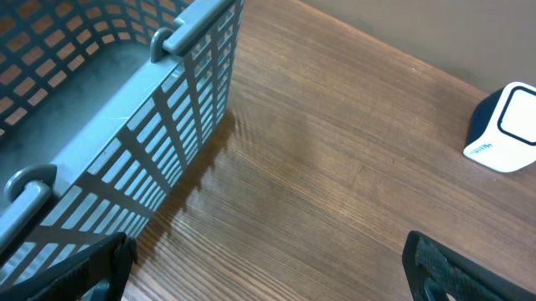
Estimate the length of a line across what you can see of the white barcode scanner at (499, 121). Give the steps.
Physical size ≈ 13.6 cm
Opposite edges: (499, 90), (499, 170)
Size in pixels = 170 - 90 = 80 px
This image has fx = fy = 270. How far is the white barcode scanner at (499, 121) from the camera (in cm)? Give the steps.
Depth = focal length × physical size / size in pixels = 270 × 13.6 / 80 = 45.9 cm
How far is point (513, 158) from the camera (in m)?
0.432
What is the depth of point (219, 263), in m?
0.370
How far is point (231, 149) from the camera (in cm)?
43.7
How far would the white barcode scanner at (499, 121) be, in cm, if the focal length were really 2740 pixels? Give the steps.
Depth = focal length × physical size / size in pixels = 2740 × 13.6 / 80 = 465.8 cm
